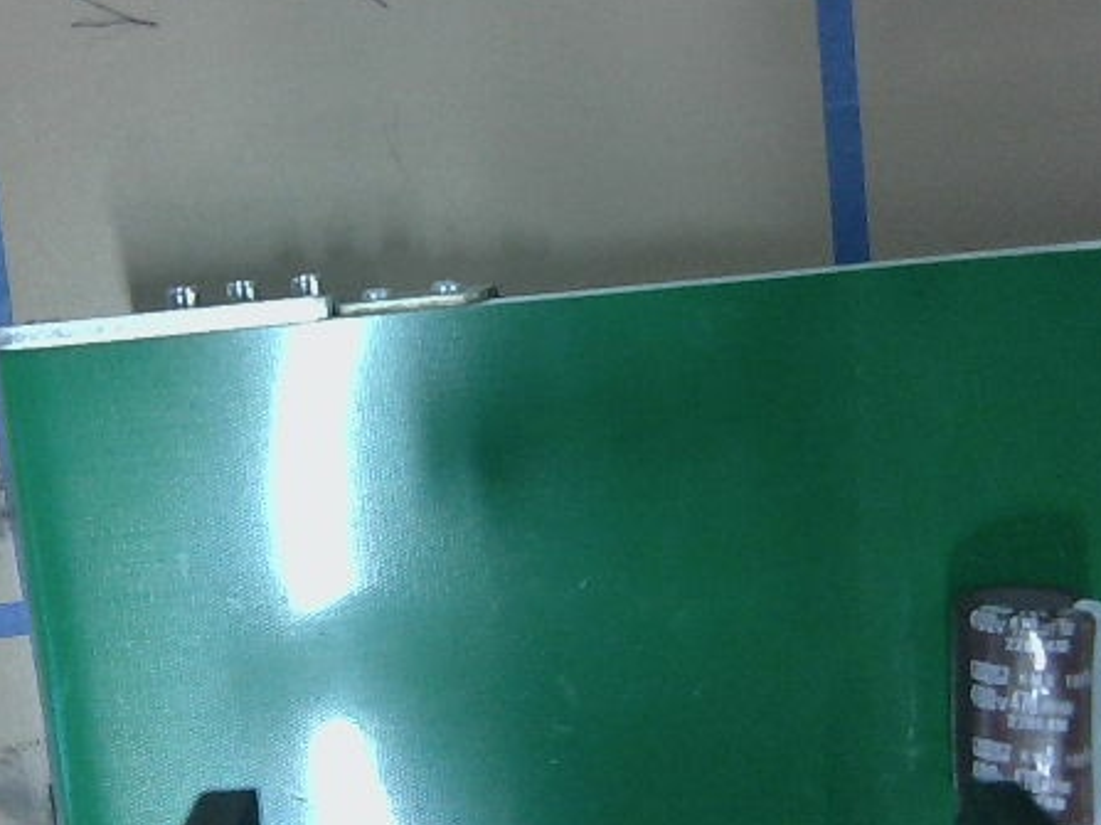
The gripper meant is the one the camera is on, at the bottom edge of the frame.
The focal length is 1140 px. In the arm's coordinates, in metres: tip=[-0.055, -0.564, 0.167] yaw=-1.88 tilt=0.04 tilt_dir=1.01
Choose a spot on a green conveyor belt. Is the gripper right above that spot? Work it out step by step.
Green conveyor belt: at (550, 597)
Spot straight below the gripper: (584, 613)
Gap right in the image ≈ -0.008 m
Gap up in the image ≈ 0.004 m
Image right, in the arm's axes = (cos(yaw), sin(yaw)) = (cos(-1.88), sin(-1.88)) = (-0.304, -0.953)
Image up, in the arm's axes = (-sin(yaw), cos(yaw)) = (0.953, -0.304)
Move = gap right × image right + gap up × image up = -0.008 × (-0.304, -0.953) + 0.004 × (0.953, -0.304) = (0.006, 0.006) m
New position = tip + move = (-0.055, -0.564) + (0.006, 0.006) = (-0.049, -0.558) m
Length of the move = √(0.006² + 0.006²) = 0.008 m
Lined up (within 0.02 m)? 0.008 < 0.02, so yes
